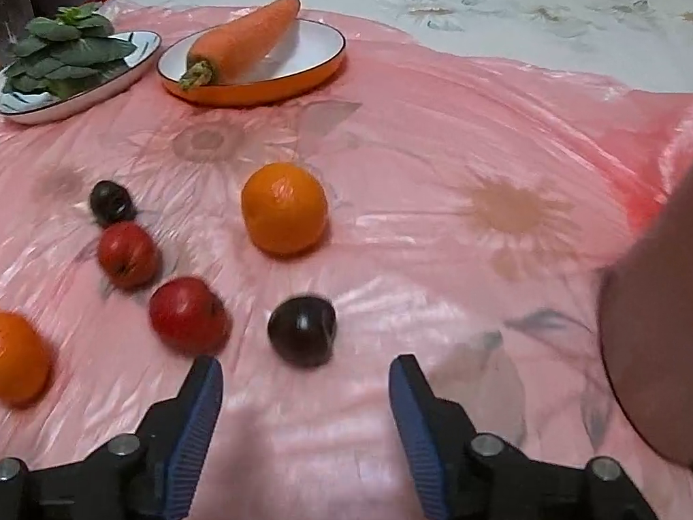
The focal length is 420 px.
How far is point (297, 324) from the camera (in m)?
0.16
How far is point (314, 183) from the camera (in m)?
0.20
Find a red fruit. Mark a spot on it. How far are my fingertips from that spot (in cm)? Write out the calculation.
Where the fingertips would meet: at (308, 370), depth ≈ 12.9 cm
Red fruit: at (190, 319), depth ≈ 16.1 cm
Forward = object depth - fingertip depth = 16.1 - 12.9 = 3.2 cm
Right of the fingertips ≈ -4.7 cm
Down from the fingertips ≈ -1.1 cm
Straight-line distance = √(forward² + right² + down²) = √(3.2² + (-4.7)² + (-1.1)²) = 5.8 cm
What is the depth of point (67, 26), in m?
0.29
